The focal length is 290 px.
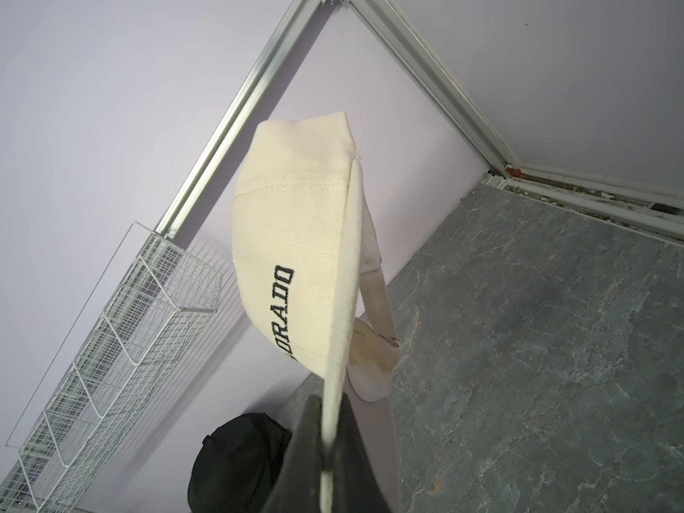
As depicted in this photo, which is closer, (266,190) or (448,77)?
(266,190)

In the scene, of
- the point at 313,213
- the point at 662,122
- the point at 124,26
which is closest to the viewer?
the point at 313,213

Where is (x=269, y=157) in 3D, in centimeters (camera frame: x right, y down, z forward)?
(-3.7, -4.6, 14.0)

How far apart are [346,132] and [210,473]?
1.854ft

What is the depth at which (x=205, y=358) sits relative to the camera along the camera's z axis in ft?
1.975

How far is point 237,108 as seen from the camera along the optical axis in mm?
411

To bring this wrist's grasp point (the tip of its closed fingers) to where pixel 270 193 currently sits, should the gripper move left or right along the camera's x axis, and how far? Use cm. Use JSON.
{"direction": "left", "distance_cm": 2.9}

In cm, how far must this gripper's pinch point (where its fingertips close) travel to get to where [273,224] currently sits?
7.8

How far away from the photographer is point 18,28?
351 mm

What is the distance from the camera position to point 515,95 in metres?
0.381

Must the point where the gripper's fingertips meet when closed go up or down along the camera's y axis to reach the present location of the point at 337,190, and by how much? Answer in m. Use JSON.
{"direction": "up", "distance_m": 0.074}

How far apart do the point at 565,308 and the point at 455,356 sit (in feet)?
0.421

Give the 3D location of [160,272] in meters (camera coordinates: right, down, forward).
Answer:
(-0.326, 0.027, 0.493)

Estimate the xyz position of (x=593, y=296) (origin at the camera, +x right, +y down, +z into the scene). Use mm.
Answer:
(245, 36, 301)

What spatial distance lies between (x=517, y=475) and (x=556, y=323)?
0.460 ft

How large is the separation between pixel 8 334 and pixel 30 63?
1.456 feet

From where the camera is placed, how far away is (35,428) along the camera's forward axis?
535mm

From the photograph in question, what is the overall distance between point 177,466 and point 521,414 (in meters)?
0.779

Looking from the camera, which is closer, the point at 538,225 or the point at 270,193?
the point at 270,193

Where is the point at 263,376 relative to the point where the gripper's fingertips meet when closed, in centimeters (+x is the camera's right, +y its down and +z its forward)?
(-17.1, 20.1, 54.1)

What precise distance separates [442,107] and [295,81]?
9.48 inches

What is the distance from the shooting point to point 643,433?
23.1cm

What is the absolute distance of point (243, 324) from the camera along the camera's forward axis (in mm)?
588

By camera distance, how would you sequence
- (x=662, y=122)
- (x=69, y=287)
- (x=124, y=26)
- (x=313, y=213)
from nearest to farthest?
(x=313, y=213), (x=662, y=122), (x=124, y=26), (x=69, y=287)

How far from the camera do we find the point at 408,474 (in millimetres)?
345

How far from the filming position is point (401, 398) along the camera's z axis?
0.407 meters

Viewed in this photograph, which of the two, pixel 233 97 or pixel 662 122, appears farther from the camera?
pixel 233 97
